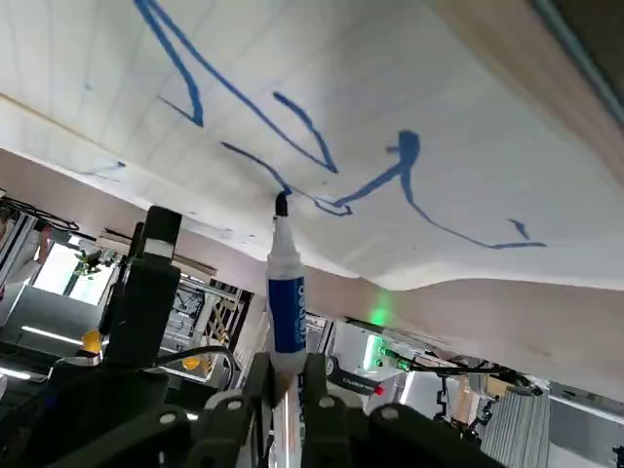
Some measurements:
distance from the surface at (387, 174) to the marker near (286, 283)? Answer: about 6.0 cm
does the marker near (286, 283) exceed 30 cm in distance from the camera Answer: no
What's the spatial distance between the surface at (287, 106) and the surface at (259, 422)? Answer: about 9.4 cm
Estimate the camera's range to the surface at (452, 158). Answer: about 7.9 cm
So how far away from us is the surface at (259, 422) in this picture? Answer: about 11.7 cm
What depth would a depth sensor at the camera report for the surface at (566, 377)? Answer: about 44.2 cm
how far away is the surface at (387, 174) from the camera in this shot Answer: about 9.5 cm
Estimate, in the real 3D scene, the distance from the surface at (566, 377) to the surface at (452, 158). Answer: about 48.8 cm
